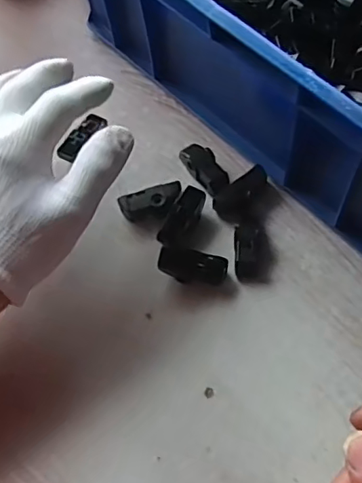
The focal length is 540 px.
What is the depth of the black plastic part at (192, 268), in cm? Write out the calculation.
Edge pixels: (157, 261), (228, 272)
Physical span ≈ 5.0 cm
Apparent span = sqrt((228 - 157)^2 + (272 - 261)^2) = 72 px
Depth = focal length * physical span / apparent span = 540 * 5.0 / 72 = 37.5 cm
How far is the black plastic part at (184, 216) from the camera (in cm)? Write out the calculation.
Edge pixels: (200, 189), (165, 246)
Physical span ≈ 4.8 cm
Apparent span = sqrt((200 - 165)^2 + (246 - 189)^2) = 67 px
Depth = focal length * physical span / apparent span = 540 * 4.8 / 67 = 38.7 cm
